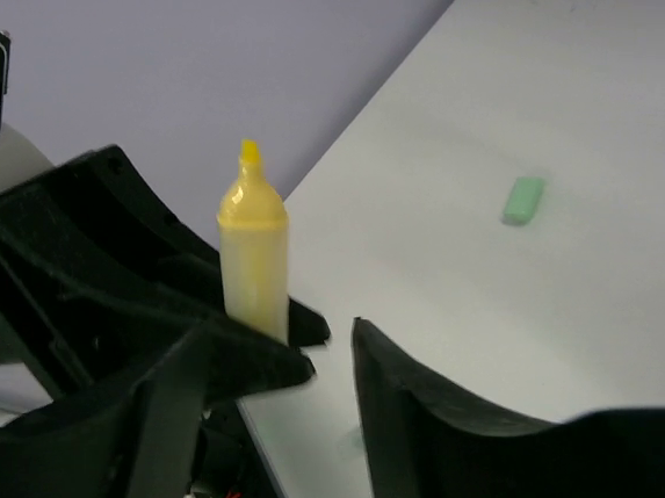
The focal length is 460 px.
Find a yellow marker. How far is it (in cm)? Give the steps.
Location: (253, 219)
Endpoints: (251, 140), (253, 326)
Size in the image = √((253 − 251)² + (326 − 140)²) = 186 px
Actual size ≈ 6.3 cm
Distance from the camera = focal length × actual size ÷ size in the image = 460 × 6.3 ÷ 186 = 15.6 cm
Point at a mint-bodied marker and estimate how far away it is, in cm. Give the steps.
Location: (521, 204)
Endpoints: (514, 225), (531, 177)
Size in the image = √((531 − 514)² + (225 − 177)²) = 51 px
Actual size ≈ 4.8 cm
Distance from the camera = focal length × actual size ÷ size in the image = 460 × 4.8 ÷ 51 = 43.3 cm
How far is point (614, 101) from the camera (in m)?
0.401
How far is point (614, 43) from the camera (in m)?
0.428
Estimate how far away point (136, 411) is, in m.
0.086
